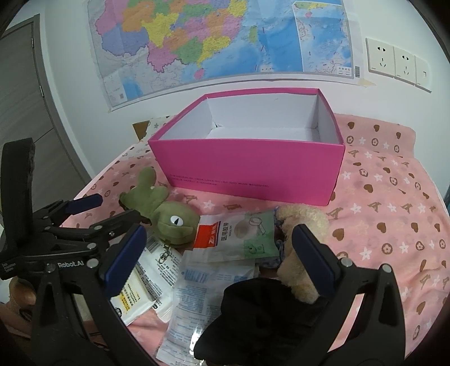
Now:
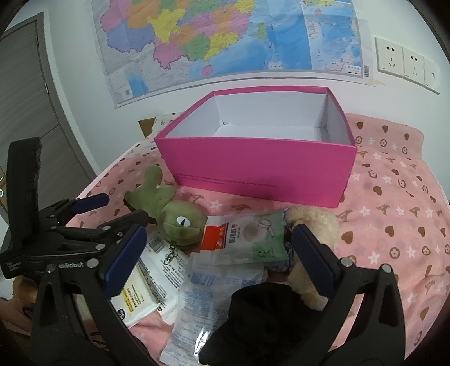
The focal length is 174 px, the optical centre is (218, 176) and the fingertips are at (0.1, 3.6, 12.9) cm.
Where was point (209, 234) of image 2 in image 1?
[202, 232]
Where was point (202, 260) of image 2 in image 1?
[195, 257]
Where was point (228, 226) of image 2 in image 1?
[220, 225]
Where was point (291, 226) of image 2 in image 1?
[281, 223]
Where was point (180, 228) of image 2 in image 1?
[174, 227]
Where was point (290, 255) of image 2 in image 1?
[281, 252]
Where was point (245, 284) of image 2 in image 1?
[237, 279]
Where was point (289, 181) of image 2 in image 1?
[280, 181]
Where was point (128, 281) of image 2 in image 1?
[127, 281]
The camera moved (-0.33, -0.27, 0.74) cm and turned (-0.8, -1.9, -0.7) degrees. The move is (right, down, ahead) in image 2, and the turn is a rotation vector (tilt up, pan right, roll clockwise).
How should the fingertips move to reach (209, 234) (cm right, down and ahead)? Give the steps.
In image 1: (202, 232)
Lens distortion: small
With the camera's turn undone = (202, 232) rotated by (0.8, 1.9, 0.7) degrees = (207, 229)
Parallax in y = 229 − 234 = -5 px, too small to triangulate
Depth by eye ≈ 19.6 cm
Right of the camera ≈ -1.0 cm
Down from the camera ≈ 6.7 cm
Offset = (right, down, depth) − fingertips = (-1.0, 6.7, 19.6) − (0.1, 3.6, 12.9) = (-1.1, 3.1, 6.7) cm
If I closed now, would that point be between the fingertips? no
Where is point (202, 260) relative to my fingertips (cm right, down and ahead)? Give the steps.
In image 1: (195, 257)
Lens distortion: small
With the camera's turn undone = (195, 257) rotated by (0.8, 1.9, 0.7) degrees = (200, 254)
Parallax in y = 254 − 260 = -6 px, too small to triangulate
Depth by eye ≈ 16.7 cm
Right of the camera ≈ -1.6 cm
Down from the camera ≈ 8.7 cm
Offset = (right, down, depth) − fingertips = (-1.6, 8.7, 16.7) − (0.1, 3.6, 12.9) = (-1.7, 5.1, 3.8) cm
If I closed now, would that point be between the fingertips? no
